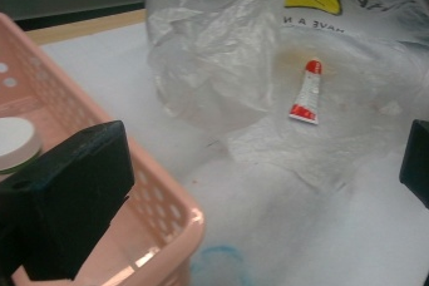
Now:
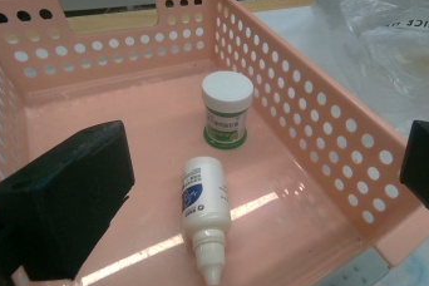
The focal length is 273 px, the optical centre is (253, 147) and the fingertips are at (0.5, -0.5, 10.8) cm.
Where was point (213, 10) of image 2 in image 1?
[8, 43]
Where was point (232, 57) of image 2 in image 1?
[44, 95]
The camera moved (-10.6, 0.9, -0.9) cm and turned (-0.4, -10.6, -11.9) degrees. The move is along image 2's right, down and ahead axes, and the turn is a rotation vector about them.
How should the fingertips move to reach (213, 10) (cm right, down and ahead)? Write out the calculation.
In image 1: (8, 43)
Lens distortion: small
Without the rotation = (8, 43) rotated by (0.4, 10.6, 11.9) degrees = (108, 16)
Shift in x = 108 - 213 = -105 px
Pixels from centre = 108 - 253 = -145 px
Depth = (focal length * move right - pixels from centre * move ahead) / shift = (273 * (-10.6) - (-145) * (-0.9)) / (-105) = (-2893.8 - 130.5) / (-105) = -3024.3 / (-105) = 28.8 cm
Right of the camera = (x - centre x) * depth / focal length = (213 - 253) * 28.8 / 273 = -4.2 cm
Down from the camera = (y - centre y) * depth / focal length = (10 - 147) * 28.8 / 273 = -14.5 cm
Offset = (right, down, depth) - fingertips = (-4.2, -14.5, 28.8) - (0.5, -0.5, 10.8) = (-4.7, -14.0, 18.0) cm
If I closed now, would that point be between the fingertips? no
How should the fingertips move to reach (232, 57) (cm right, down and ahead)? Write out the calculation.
In image 1: (44, 95)
Lens distortion: small
Without the rotation = (44, 95) rotated by (0.4, 10.6, 11.9) degrees = (127, 66)
Shift in x = 127 - 232 = -105 px
Pixels from centre = 127 - 253 = -126 px
Depth = (focal length * move right - pixels from centre * move ahead) / shift = (273 * (-10.6) - (-126) * (-0.9)) / (-105) = (-2893.8 - 113.4) / (-105) = -3007.2 / (-105) = 28.6 cm
Right of the camera = (x - centre x) * depth / focal length = (232 - 253) * 28.6 / 273 = -2.2 cm
Down from the camera = (y - centre y) * depth / focal length = (57 - 147) * 28.6 / 273 = -9.4 cm
Offset = (right, down, depth) - fingertips = (-2.2, -9.4, 28.6) - (0.5, -0.5, 10.8) = (-2.7, -8.9, 17.8) cm
If I closed now, would that point be between the fingertips? no
